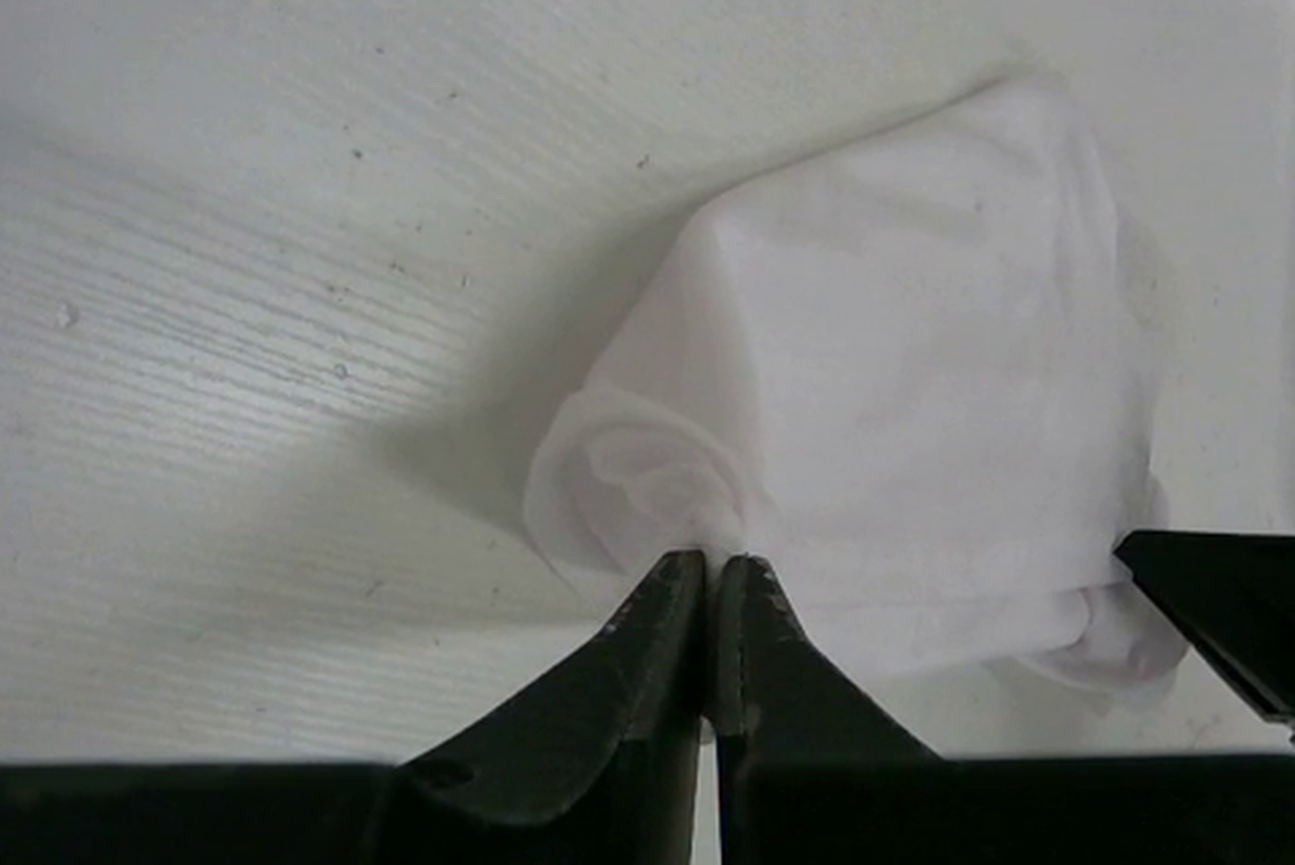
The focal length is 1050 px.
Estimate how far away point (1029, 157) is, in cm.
38.5
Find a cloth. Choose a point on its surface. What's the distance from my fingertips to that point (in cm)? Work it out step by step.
Where the fingertips would meet: at (711, 579), depth ~ 14.9 cm
Cloth: at (876, 378), depth ~ 32.3 cm
Ahead = object depth - fingertip depth = 32.3 - 14.9 = 17.4 cm
Right of the fingertips ~ 4.5 cm
Down from the fingertips ~ -4.2 cm
Total distance = sqrt(ahead**2 + right**2 + down**2) = sqrt(17.4**2 + 4.5**2 + (-4.2)**2) = 18.5 cm
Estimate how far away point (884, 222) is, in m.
0.328
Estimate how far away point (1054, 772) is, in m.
0.034
